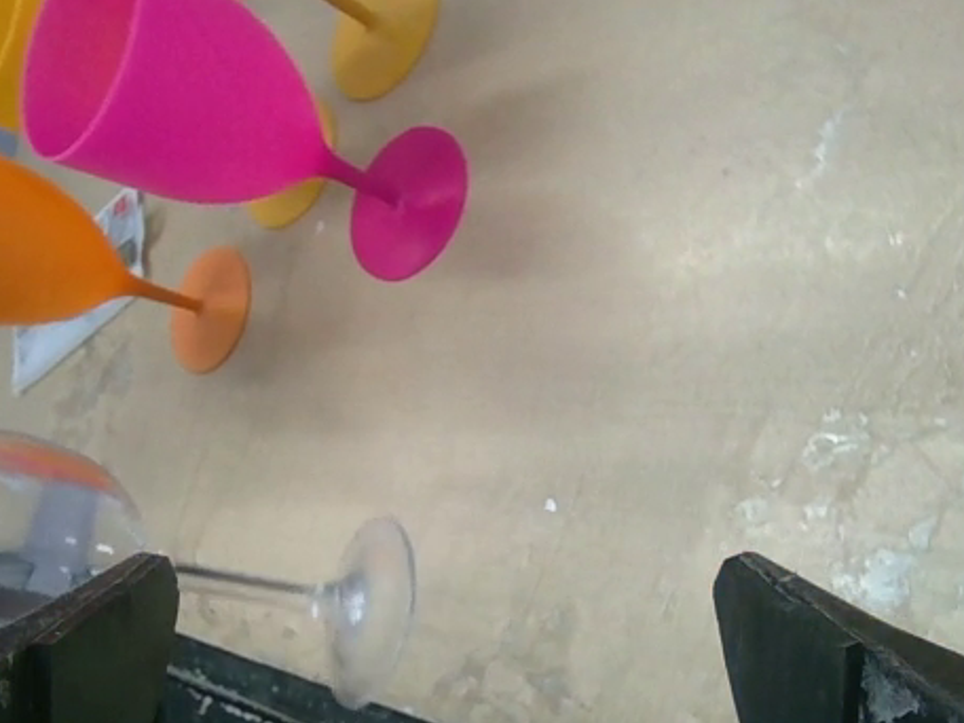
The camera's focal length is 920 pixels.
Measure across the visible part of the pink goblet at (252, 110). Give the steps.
Physical size ≈ 18.2 cm
Endpoints: (34, 31), (466, 187)
Size in pixels = √((466 - 34)² + (187 - 31)²) = 459 px
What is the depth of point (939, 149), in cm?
28.3
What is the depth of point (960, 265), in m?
0.275
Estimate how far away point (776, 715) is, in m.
0.124
